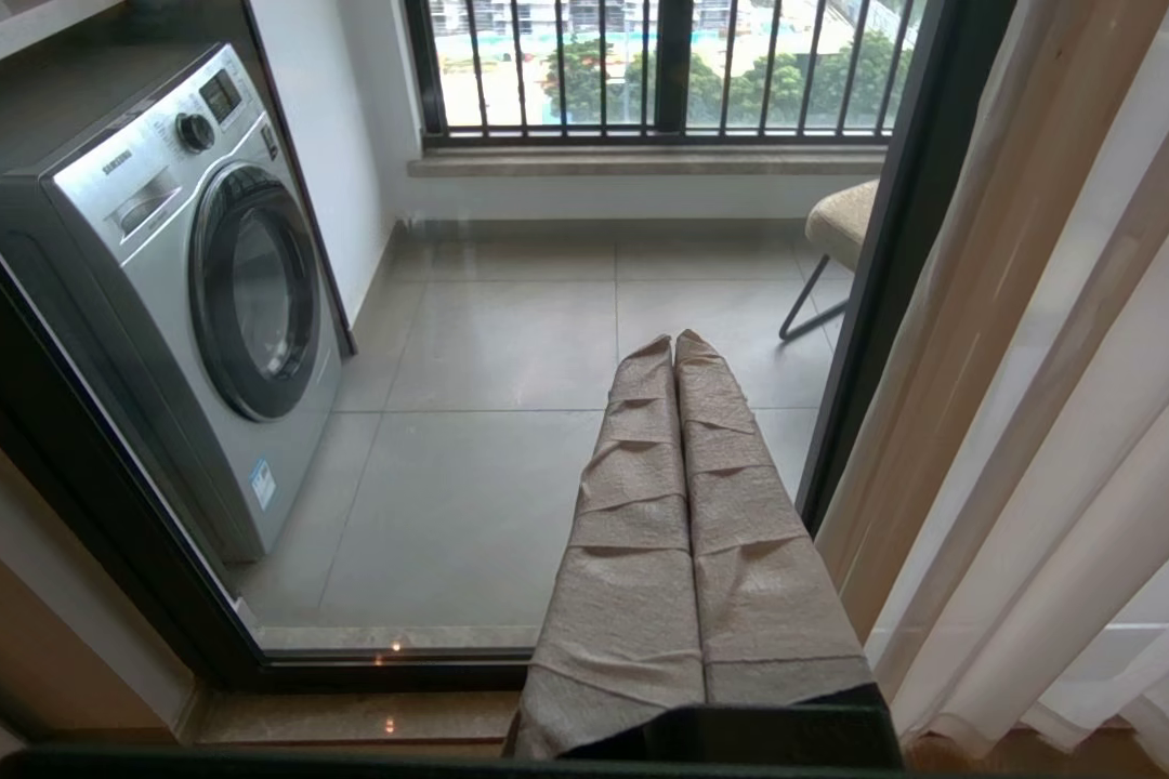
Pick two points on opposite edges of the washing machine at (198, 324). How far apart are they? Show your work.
True span ≈ 89.9 cm
Opposite edges: (74, 52), (286, 516)
Apparent span = √((286 − 74)² + (516 − 52)²) = 510 px
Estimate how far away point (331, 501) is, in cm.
152.8
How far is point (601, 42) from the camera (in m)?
2.005
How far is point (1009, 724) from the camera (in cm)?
99.1
